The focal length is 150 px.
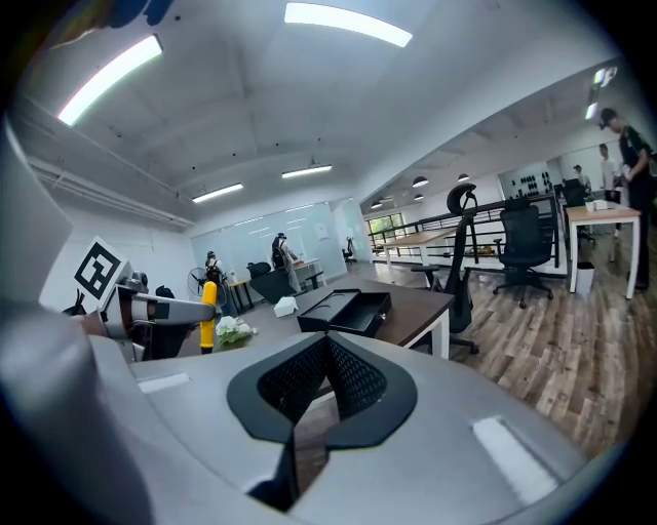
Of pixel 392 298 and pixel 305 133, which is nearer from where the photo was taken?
pixel 392 298

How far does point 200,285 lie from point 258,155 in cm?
378.8

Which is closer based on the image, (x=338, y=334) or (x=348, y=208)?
(x=338, y=334)

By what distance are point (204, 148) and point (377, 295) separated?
14.035 ft

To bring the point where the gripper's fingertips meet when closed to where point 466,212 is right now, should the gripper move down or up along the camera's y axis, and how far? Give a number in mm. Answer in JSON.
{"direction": "up", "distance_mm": 281}

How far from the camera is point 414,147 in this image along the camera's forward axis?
230.4 centimetres

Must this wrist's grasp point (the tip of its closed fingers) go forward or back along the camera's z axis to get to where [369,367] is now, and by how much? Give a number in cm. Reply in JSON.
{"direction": "back", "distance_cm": 4.0}

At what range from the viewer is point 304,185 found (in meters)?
4.485

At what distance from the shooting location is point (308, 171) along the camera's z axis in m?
3.464

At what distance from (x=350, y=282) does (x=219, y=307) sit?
363.6 cm

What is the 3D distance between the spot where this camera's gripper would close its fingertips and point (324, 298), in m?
0.566

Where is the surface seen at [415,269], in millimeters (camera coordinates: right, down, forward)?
(761, 105, 1259)

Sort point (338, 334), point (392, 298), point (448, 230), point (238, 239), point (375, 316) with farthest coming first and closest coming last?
1. point (238, 239)
2. point (448, 230)
3. point (392, 298)
4. point (375, 316)
5. point (338, 334)

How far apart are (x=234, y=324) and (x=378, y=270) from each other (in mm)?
3955

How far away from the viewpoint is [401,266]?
12.368 ft

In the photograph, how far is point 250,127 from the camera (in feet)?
8.023

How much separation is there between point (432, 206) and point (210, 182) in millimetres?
6410

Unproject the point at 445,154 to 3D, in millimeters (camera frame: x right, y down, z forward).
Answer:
(2835, -2511, 2839)

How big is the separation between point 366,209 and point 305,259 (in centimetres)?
290.6

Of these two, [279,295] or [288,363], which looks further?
[279,295]

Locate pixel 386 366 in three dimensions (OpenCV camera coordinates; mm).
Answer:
(28, 53, 63)

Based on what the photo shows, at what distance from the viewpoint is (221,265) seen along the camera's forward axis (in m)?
3.263

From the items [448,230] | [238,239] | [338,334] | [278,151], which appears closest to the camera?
[338,334]

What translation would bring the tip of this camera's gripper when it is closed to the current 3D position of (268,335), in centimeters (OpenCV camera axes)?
(-24.2, 27.3, 47.5)

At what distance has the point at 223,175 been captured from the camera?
11.231ft

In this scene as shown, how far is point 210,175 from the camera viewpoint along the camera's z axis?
3193 millimetres

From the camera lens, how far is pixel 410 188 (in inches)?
178.11
